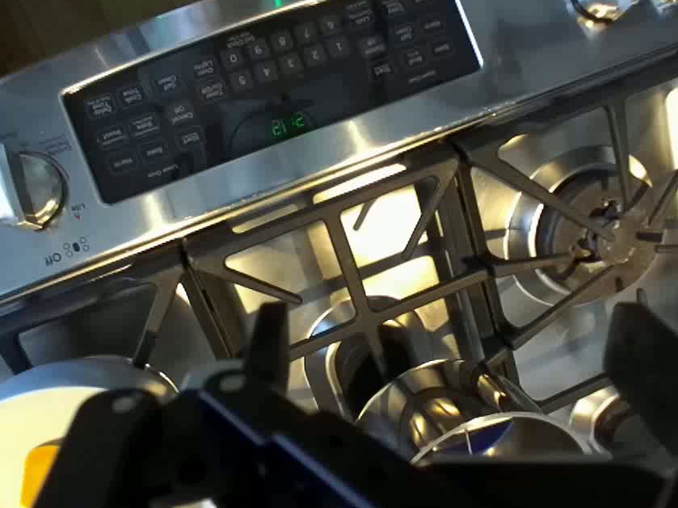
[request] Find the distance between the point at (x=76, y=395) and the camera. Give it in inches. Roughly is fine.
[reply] I'd say 16 in.
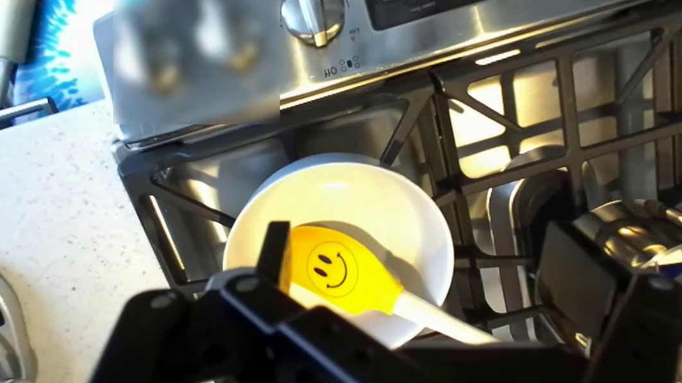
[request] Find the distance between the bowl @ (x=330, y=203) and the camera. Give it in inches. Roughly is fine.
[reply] I'd say 16 in.
